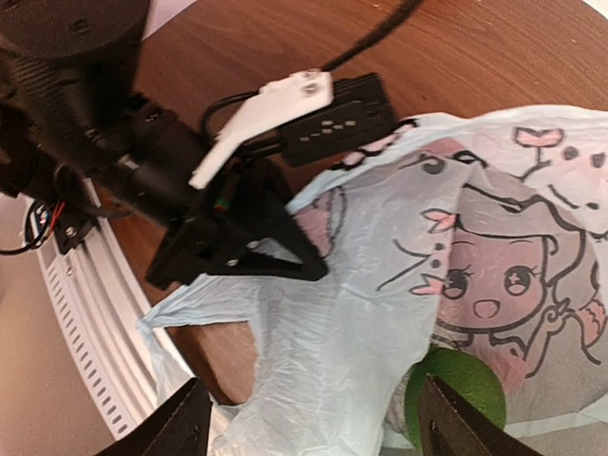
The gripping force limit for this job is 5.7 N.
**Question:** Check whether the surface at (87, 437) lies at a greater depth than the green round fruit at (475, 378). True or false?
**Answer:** true

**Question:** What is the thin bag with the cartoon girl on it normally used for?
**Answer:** It is normally used for carrying or holding items such as shopping.

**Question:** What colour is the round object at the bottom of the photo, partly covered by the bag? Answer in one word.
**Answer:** Green

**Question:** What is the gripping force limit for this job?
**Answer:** The gripping force limit is 5.7 N.

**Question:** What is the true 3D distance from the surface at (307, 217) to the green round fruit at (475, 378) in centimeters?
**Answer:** 15.2

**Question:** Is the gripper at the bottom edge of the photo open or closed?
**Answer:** It is open.

